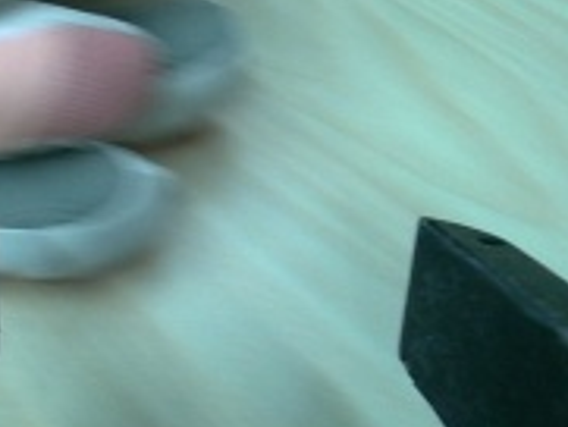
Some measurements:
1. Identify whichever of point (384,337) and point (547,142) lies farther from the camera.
point (547,142)
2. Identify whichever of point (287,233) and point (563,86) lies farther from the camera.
point (563,86)
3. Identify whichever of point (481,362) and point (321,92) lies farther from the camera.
point (321,92)
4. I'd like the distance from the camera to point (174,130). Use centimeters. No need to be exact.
approximately 15 centimeters
